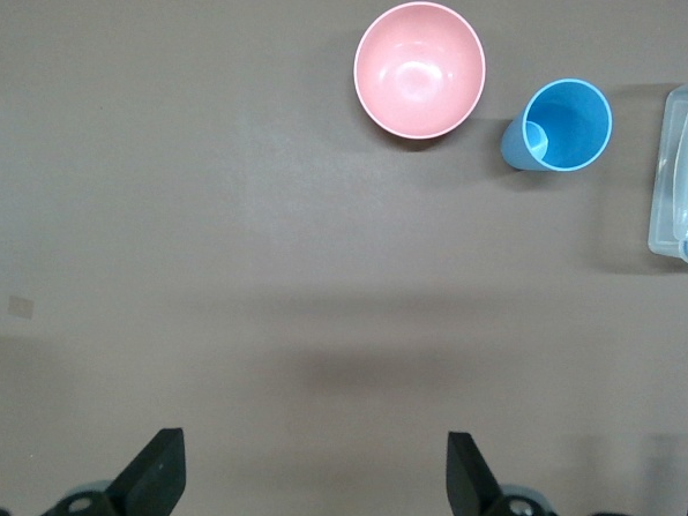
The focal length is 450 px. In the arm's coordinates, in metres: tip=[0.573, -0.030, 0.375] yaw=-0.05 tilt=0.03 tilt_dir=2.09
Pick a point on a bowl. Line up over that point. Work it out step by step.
Bowl: at (419, 60)
Spot straight below the gripper: (341, 299)
Offset right in the picture ≈ 0.089 m
Offset up in the picture ≈ 0.267 m
Picture right, in the arm's axes = (cos(yaw), sin(yaw)) = (cos(-0.05), sin(-0.05)) = (0.999, -0.050)
Picture up, in the arm's axes = (-sin(yaw), cos(yaw)) = (0.050, 0.999)
Move = offset right * picture right + offset up * picture up = 0.089 * (0.999, -0.050) + 0.267 * (0.050, 0.999) = (0.102, 0.262) m
Goal = tip + move = (0.573, -0.030) + (0.102, 0.262) = (0.675, 0.232) m
Length of the move = sqrt(0.102^2 + 0.262^2) = 0.281 m
Lined up to begin with (within 0.02 m)? 0.281 >= 0.02, so no
